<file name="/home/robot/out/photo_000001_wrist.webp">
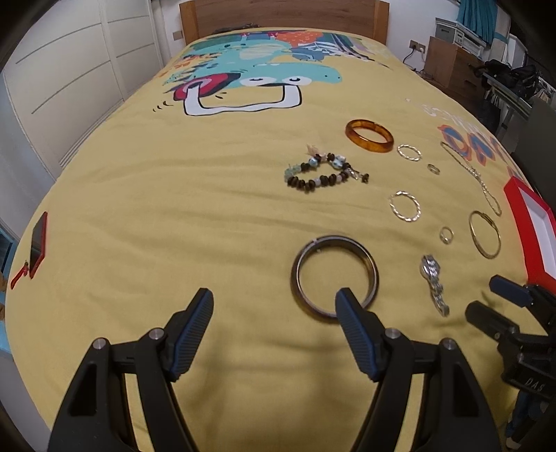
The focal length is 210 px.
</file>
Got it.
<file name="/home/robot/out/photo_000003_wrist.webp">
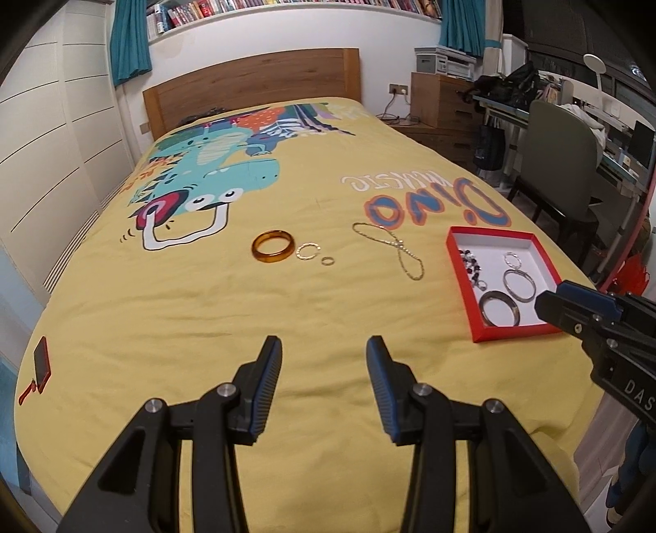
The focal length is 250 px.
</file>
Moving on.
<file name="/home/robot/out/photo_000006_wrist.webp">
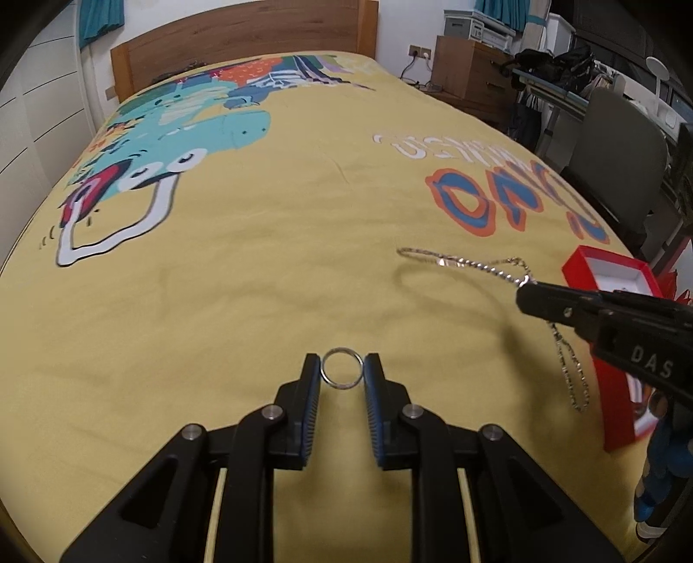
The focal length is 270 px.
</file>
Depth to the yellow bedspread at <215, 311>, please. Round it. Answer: approx. 7 inches
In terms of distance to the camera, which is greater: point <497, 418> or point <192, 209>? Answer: point <192, 209>
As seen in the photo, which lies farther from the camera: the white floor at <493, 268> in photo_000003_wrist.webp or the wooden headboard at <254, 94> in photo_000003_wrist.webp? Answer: the wooden headboard
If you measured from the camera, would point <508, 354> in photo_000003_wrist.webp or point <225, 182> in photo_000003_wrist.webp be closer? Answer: point <508, 354> in photo_000003_wrist.webp
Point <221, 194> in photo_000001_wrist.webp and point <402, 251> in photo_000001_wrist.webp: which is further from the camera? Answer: point <221, 194> in photo_000001_wrist.webp
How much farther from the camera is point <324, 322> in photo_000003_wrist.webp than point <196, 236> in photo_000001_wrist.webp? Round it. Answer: 5 inches
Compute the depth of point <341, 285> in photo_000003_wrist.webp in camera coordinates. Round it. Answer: approx. 14 inches
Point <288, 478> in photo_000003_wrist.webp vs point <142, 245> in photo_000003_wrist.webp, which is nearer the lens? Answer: point <288, 478> in photo_000003_wrist.webp
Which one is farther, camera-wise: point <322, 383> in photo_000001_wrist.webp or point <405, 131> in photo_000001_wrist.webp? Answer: point <405, 131> in photo_000001_wrist.webp
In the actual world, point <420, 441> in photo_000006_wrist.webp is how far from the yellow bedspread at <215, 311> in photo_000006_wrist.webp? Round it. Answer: approx. 6 inches
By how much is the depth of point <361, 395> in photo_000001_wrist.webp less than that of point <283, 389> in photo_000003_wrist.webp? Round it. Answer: 6 inches
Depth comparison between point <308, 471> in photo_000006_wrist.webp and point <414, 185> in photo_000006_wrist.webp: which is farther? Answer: point <414, 185> in photo_000006_wrist.webp
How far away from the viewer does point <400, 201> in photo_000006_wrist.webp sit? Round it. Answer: approx. 10 inches
